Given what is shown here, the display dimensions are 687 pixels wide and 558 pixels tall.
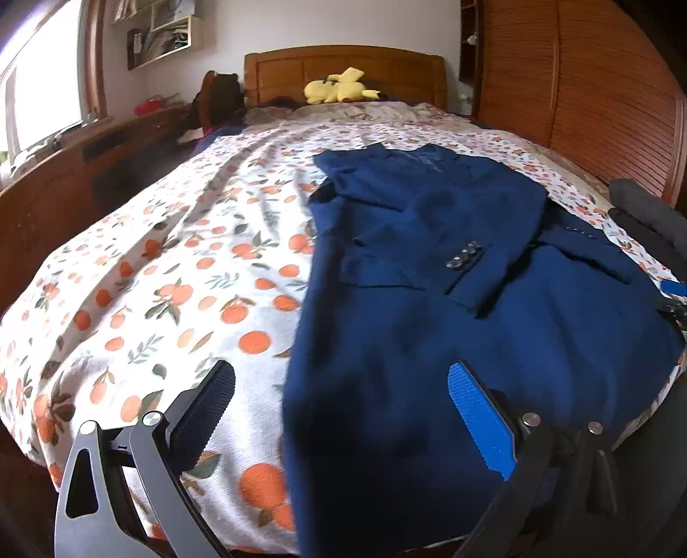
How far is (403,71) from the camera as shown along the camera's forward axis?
4.642 feet

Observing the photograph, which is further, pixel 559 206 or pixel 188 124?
pixel 188 124

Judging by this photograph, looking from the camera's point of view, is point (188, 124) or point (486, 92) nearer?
point (486, 92)

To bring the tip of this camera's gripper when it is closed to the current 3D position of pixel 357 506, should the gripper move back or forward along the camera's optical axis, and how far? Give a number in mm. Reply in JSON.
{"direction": "back", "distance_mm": 44}

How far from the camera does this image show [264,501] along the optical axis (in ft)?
0.31

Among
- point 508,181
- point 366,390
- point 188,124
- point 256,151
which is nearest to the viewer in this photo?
point 366,390

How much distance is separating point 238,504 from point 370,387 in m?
0.10

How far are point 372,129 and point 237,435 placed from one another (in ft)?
3.46

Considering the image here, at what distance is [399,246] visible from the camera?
0.25 metres

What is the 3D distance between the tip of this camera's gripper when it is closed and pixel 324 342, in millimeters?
24

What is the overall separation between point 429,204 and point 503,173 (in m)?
0.35

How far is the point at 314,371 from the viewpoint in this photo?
13.3 cm

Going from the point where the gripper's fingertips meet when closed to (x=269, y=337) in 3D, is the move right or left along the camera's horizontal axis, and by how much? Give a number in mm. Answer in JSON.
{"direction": "left", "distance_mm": 47}

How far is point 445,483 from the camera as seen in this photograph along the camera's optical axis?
0.10 m

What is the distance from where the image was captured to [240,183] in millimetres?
420

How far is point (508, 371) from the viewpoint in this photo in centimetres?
14.0

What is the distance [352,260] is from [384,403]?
0.14m

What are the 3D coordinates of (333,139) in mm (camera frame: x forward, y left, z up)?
(711, 26, 454)

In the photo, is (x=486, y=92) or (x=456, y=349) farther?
(x=486, y=92)

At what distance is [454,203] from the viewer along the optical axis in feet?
0.97

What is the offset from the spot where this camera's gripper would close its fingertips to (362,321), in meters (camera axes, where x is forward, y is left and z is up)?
(0.043, -0.014, 0.014)

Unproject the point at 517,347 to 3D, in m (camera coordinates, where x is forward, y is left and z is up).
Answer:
(0.153, -0.123, -0.041)

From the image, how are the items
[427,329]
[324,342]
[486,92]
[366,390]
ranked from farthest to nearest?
[486,92] > [427,329] > [324,342] > [366,390]

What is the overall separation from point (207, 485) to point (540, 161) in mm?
1032

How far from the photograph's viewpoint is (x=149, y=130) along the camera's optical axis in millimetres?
1005

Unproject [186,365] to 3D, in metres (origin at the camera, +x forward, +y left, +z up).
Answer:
(0.146, 0.101, -0.050)

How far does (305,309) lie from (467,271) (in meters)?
0.15
